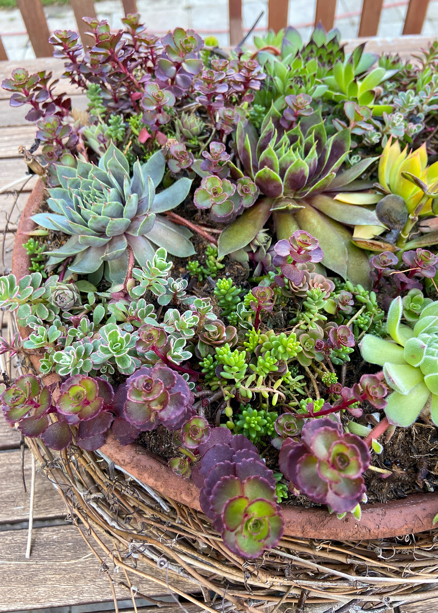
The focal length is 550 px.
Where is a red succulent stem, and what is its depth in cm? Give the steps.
Location: (332, 409)
Edge pixels: (300, 417), (366, 398)
Size in pixels = sqrt((366 - 300)^2 + (417 - 398)^2) = 69 px
Physical size: about 3.3 cm
Depth = focal length * physical size / size in pixels = 550 * 3.3 / 69 = 26.3 cm
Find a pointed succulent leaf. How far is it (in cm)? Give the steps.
Location: (344, 211)
Edge pixels: (312, 200), (378, 223)
Size in pixels = sqrt((378 - 312)^2 + (223 - 200)^2) = 70 px
Physical size: about 4.6 cm
Depth = focal length * physical size / size in pixels = 550 * 4.6 / 70 = 36.1 cm
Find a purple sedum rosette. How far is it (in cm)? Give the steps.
Location: (327, 464)
Edge pixels: (301, 433), (360, 501)
Size in pixels = sqrt((360 - 301)^2 + (501 - 433)^2) = 90 px
Physical size: about 3.6 cm
Depth = focal length * physical size / size in pixels = 550 * 3.6 / 90 = 22.0 cm
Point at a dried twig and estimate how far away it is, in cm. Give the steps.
Location: (31, 506)
Edge pixels: (28, 558), (33, 455)
Size in pixels = sqrt((33 - 28)^2 + (558 - 455)^2) = 103 px
Physical size: about 6.2 cm
Depth = focal length * physical size / size in pixels = 550 * 6.2 / 103 = 33.1 cm
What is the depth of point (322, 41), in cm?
41.7
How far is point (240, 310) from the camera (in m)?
0.311
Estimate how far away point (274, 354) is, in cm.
29.2
